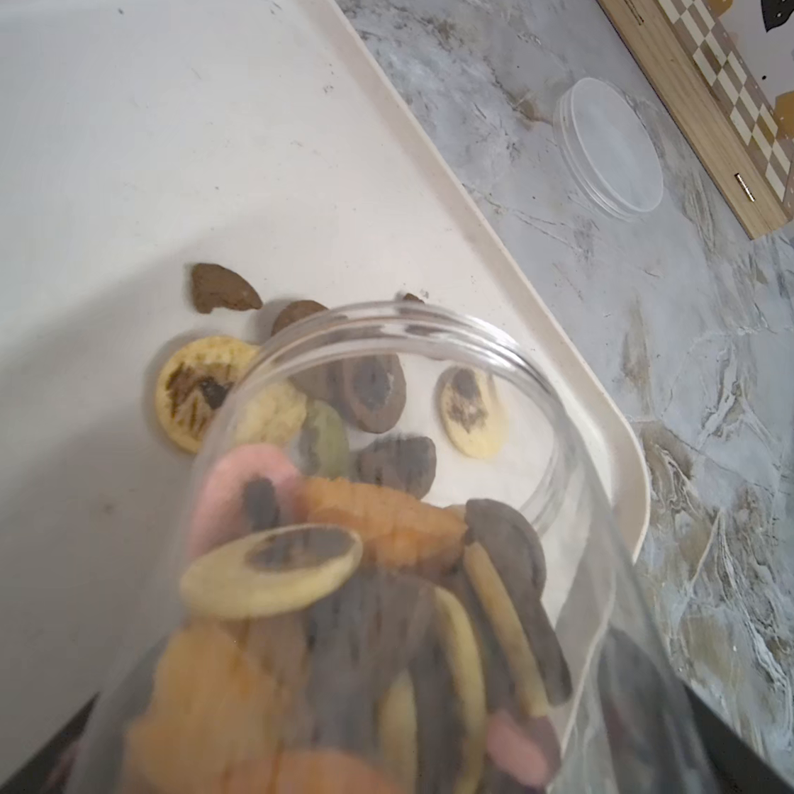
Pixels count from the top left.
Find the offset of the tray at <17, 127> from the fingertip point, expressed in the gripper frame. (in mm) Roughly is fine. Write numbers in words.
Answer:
left: ninety-eight millimetres, up: eighty-eight millimetres, forward: seventy-five millimetres
